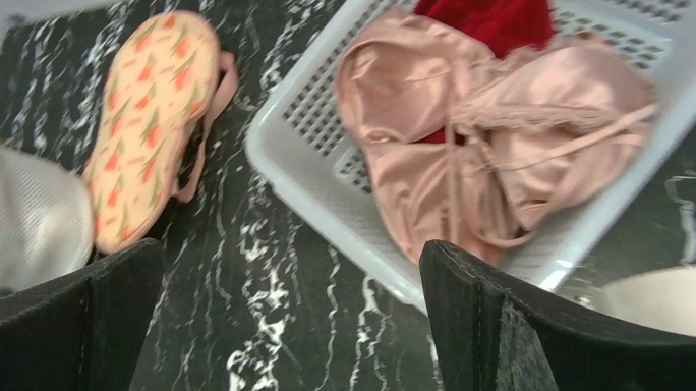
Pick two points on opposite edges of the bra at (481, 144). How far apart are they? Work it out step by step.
Real size ~ 20.5 cm
Opposite edges: (346, 127), (629, 163)
Size in pixels = sqrt((629 - 346)**2 + (163 - 127)**2) = 285 px
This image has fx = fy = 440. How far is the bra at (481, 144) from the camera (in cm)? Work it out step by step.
Depth = focal length * real size / size in pixels = 440 * 20.5 / 285 = 31.6 cm
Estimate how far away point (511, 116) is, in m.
0.31
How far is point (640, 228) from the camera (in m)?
0.35
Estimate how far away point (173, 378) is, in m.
0.46
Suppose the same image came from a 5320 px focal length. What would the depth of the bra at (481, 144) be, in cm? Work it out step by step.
Depth = focal length * real size / size in pixels = 5320 * 20.5 / 285 = 382.7 cm
